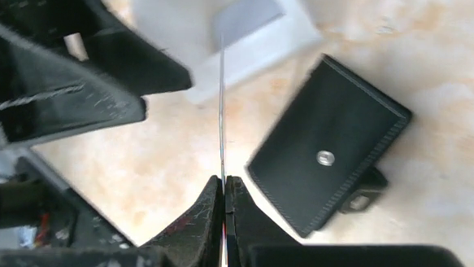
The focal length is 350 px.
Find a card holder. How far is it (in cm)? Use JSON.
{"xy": [341, 124], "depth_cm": 22.5}
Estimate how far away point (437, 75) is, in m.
0.212
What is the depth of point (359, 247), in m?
0.034
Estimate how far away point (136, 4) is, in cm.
27.2
